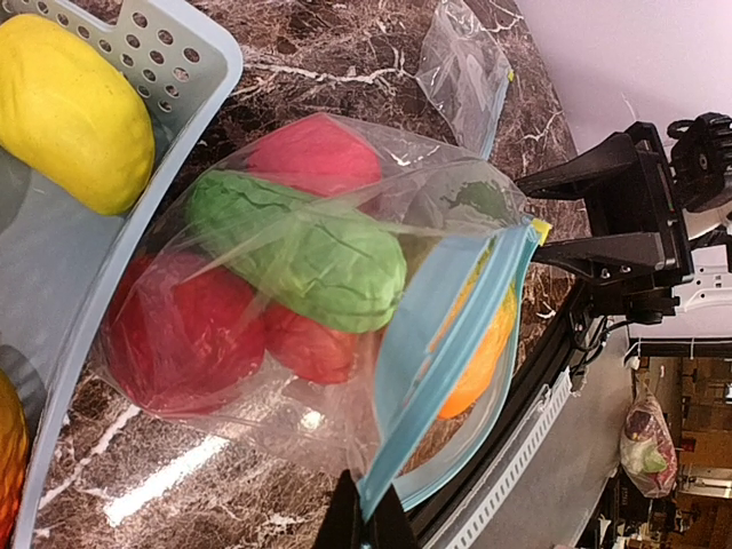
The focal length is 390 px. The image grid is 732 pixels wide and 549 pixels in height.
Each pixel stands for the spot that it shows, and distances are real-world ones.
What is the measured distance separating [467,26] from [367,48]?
0.162 m

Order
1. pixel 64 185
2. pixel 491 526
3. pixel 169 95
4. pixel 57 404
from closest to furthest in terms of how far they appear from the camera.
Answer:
pixel 57 404, pixel 64 185, pixel 169 95, pixel 491 526

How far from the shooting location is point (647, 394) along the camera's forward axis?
70.9cm

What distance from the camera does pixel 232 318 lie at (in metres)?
0.137

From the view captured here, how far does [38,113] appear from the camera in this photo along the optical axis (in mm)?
112

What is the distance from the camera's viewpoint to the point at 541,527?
446 millimetres

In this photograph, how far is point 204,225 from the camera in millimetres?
151

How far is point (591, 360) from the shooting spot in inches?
20.72

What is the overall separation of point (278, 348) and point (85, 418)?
0.399 ft

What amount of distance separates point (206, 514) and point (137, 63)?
0.816 ft

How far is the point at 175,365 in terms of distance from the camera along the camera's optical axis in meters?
0.136

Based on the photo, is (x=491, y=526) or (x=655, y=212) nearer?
(x=655, y=212)

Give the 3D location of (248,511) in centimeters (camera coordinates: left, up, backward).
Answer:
(6.7, -14.8, -21.0)

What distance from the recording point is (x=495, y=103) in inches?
15.87

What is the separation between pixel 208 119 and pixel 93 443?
17.1cm

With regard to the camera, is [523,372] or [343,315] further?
[523,372]

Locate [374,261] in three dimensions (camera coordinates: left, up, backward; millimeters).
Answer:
(-6, 5, -122)

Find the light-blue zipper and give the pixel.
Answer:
(440, 343)
